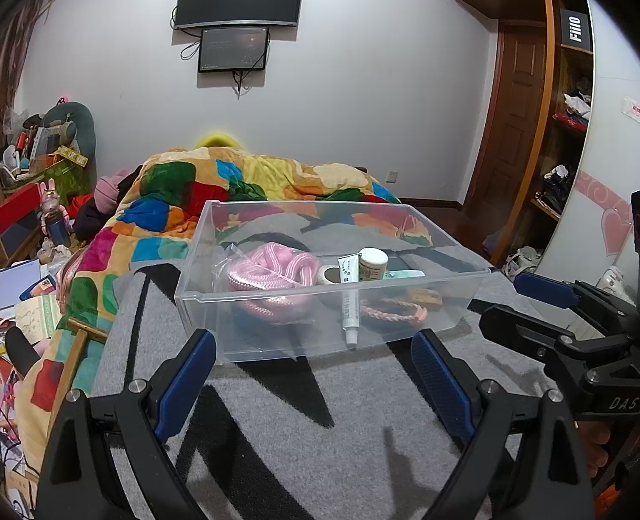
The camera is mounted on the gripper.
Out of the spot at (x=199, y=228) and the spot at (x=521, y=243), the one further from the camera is the spot at (x=521, y=243).
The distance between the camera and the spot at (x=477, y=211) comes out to 210.5 cm.
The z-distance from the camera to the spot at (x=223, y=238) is 28.5 cm.
